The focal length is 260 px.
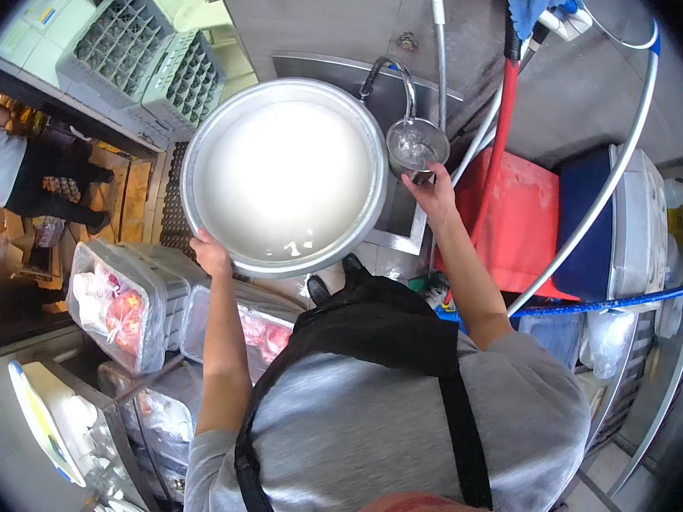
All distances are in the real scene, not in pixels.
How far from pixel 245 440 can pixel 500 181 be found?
92.7cm

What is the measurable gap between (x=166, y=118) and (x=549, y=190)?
167.5 centimetres

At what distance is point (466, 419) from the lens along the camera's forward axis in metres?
0.143

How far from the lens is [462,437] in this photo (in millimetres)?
134

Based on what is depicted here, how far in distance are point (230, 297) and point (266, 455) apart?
0.306 meters

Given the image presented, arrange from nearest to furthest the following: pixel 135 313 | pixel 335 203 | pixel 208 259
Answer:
pixel 208 259 → pixel 335 203 → pixel 135 313

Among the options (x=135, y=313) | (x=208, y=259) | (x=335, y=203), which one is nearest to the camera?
(x=208, y=259)

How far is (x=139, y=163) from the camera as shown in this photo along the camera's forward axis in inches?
48.76

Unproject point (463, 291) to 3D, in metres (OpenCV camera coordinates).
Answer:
(0.194, 0.056, 0.381)

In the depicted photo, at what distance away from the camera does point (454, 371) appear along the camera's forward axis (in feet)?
0.602

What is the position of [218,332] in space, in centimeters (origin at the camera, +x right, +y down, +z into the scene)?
(-18.7, 11.6, 35.6)

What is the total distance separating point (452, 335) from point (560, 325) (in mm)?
905

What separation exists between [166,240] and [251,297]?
2.167 feet

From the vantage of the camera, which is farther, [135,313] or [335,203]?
[135,313]

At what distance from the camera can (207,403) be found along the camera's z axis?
26.5cm

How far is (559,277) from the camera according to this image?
0.690 metres

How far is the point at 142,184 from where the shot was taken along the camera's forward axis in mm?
1245

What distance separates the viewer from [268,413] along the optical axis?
0.664 feet

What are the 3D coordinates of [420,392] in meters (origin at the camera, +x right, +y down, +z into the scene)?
(0.064, 0.108, 0.181)

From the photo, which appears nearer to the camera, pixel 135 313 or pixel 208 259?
pixel 208 259

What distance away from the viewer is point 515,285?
0.731 m

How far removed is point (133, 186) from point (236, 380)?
163.8 centimetres
